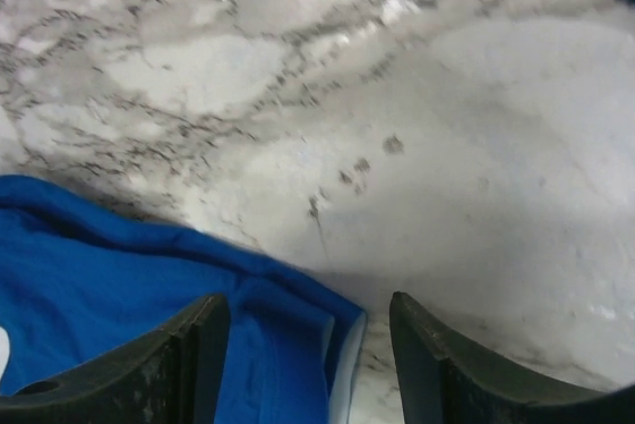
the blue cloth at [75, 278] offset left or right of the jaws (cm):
left 10.6
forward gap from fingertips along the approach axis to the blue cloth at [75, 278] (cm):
3.4
